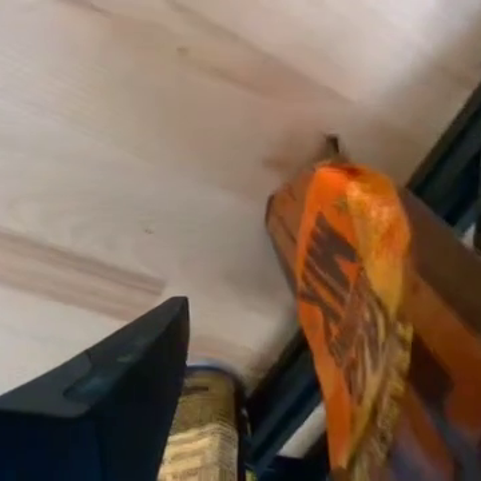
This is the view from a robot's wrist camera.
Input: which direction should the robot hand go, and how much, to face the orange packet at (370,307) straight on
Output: right: 0.015 m, up: 0.006 m
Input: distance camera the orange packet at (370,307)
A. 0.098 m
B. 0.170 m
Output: A
